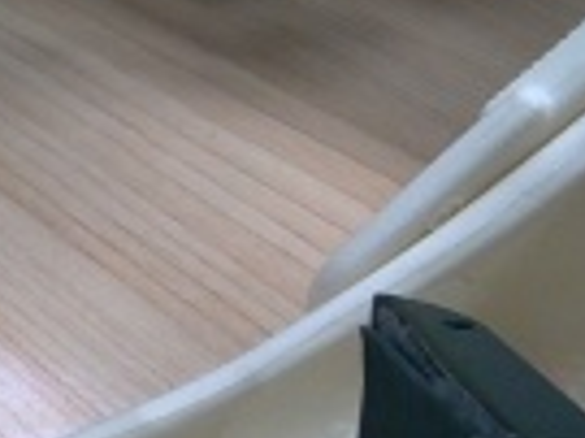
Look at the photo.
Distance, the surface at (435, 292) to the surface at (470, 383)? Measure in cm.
4.4 cm
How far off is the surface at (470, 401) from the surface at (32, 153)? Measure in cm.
17.0 cm
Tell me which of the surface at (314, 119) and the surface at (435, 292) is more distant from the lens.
The surface at (314, 119)
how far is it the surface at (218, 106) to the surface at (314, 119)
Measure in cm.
2.4 cm
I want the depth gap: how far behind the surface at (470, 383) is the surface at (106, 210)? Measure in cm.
13.3 cm
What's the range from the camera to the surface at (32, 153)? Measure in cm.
22.9 cm
